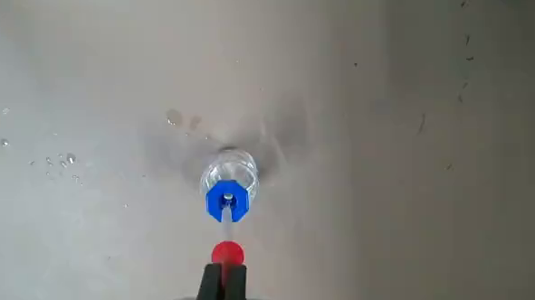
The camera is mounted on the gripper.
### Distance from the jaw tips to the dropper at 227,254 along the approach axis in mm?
10mm

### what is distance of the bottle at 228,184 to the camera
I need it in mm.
288mm

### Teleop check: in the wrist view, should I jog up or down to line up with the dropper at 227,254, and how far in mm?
up 9mm

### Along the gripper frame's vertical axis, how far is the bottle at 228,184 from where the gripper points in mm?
up 18mm

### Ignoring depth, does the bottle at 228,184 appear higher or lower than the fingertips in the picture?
higher

